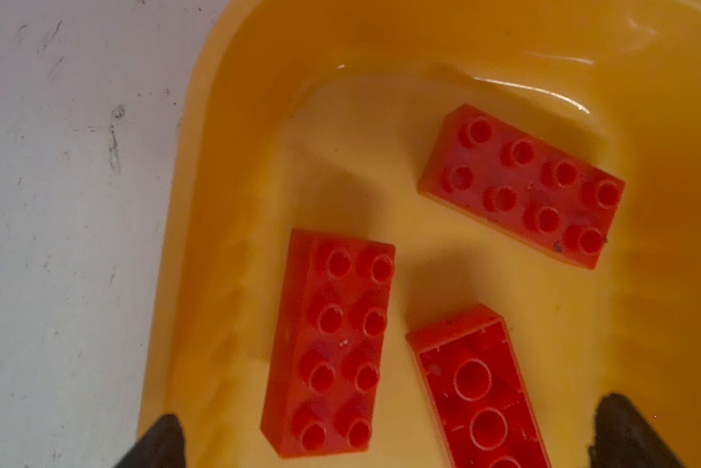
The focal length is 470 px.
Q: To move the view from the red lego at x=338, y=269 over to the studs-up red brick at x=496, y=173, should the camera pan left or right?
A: right
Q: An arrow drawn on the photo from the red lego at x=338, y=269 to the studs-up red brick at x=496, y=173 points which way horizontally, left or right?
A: right
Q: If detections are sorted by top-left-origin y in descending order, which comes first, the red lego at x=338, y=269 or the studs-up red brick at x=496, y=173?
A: the red lego
